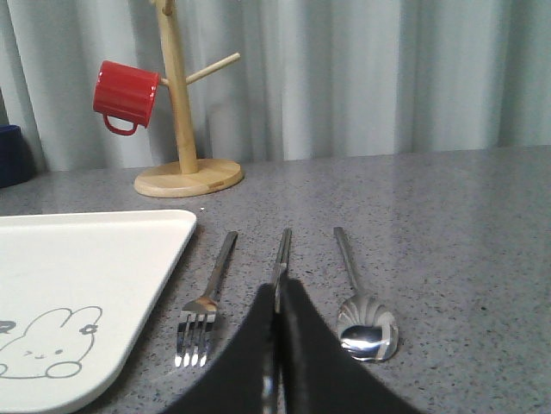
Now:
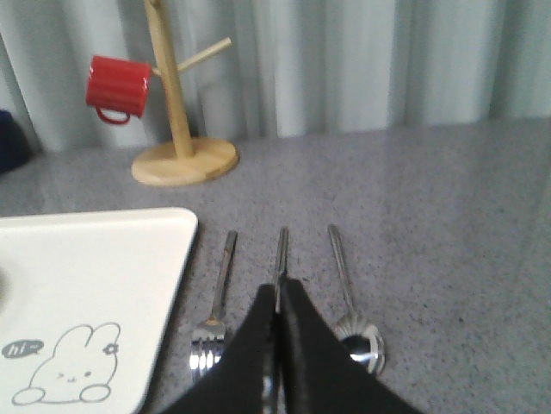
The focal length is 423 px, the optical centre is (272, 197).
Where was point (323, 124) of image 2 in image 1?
[330, 150]
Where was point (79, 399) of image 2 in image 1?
[45, 375]
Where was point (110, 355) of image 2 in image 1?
[87, 335]
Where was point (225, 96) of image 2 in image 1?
[232, 118]
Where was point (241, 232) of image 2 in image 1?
[242, 233]
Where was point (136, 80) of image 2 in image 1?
[144, 88]
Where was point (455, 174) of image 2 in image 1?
[468, 188]
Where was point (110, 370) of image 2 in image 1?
[84, 349]
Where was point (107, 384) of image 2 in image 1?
[78, 361]
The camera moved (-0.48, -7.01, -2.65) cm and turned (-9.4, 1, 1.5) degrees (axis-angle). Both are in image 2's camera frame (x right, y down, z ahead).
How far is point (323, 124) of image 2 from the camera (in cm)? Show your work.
In image 1: (330, 150)
Lens distortion: small
Corrected for the turn = (330, 150) rotated by (9.4, -1, -1.5) degrees = (322, 76)
Shift in y = 76 - 124 = -48 px
Pixels from centre = 76 - 197 = -121 px
Depth = (focal length × move down - pixels from centre × move ahead) / shift = (423 × (-7.01) - (-121) × (-2.65)) / (-48) = (-2965.23 - 320.65) / (-48) = -3285.88 / (-48) = 68.5 cm
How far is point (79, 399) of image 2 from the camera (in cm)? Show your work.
In image 1: (45, 375)
Lens distortion: small
Corrected for the turn = (45, 375) rotated by (9.4, -1, -1.5) degrees = (52, 305)
Shift in y = 305 - 399 = -94 px
Pixels from centre = 305 - 197 = 108 px
Depth = (focal length × move down - pixels from centre × move ahead) / shift = (423 × (-7.01) - 108 × (-2.65)) / (-94) = (-2965.23 - (-286.2)) / (-94) = -2679.03 / (-94) = 28.5 cm
